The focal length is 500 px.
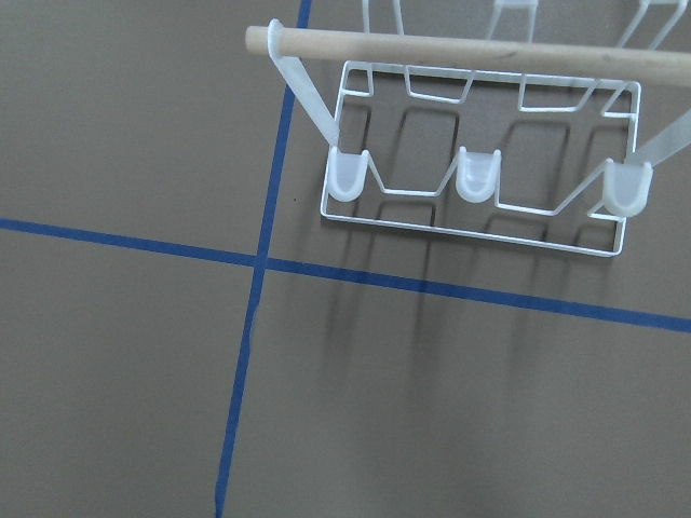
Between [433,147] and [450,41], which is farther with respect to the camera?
[433,147]

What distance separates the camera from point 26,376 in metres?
0.46

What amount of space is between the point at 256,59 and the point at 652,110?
0.33m

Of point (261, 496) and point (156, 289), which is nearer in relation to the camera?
point (261, 496)

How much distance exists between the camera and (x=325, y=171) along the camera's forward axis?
1.382 ft

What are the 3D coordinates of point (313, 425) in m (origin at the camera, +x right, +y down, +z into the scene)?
(-0.027, 0.136, 0.403)

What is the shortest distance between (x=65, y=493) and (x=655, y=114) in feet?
1.90

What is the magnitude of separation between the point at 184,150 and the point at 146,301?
138mm

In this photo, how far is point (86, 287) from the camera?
1.484 feet

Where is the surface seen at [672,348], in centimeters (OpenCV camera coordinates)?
(23.6, 6.6, 36.1)

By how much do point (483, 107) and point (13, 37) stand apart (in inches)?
18.09

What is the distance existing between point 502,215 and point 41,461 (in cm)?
45.3

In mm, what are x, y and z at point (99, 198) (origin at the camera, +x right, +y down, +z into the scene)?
(-226, -55, 458)

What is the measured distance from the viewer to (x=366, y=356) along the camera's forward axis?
0.40 m

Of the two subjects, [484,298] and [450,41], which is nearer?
[450,41]

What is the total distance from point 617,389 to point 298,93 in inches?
12.05

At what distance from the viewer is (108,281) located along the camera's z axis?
44.9cm

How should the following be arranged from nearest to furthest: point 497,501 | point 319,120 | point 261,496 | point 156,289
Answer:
point 319,120 < point 497,501 < point 261,496 < point 156,289

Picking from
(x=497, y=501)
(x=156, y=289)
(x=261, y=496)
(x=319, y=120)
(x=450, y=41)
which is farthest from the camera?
(x=156, y=289)

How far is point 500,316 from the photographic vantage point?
15.13 inches

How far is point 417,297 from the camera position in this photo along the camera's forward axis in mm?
397

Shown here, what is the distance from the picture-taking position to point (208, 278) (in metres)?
0.43

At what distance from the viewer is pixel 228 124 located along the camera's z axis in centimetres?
44.1
